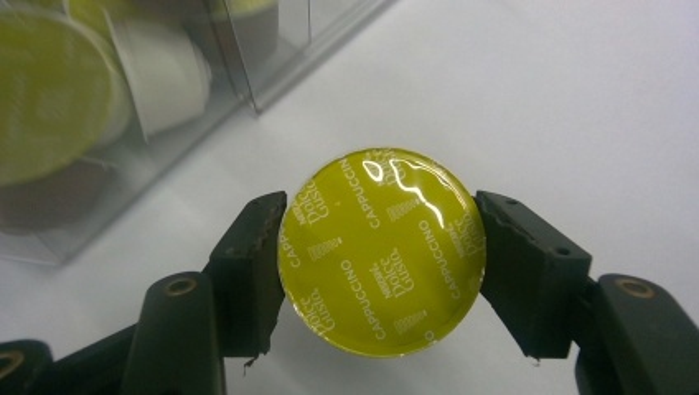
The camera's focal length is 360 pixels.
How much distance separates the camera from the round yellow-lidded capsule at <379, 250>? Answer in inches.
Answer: approximately 3.4 in
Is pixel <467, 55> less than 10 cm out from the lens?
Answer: nope
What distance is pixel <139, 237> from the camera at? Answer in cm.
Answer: approximately 15.8 cm
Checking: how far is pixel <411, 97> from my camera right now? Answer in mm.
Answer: approximately 195 mm
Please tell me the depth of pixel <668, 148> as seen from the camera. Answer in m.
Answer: approximately 0.193 m
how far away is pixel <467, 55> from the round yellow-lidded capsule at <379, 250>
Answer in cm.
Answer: approximately 16.7 cm
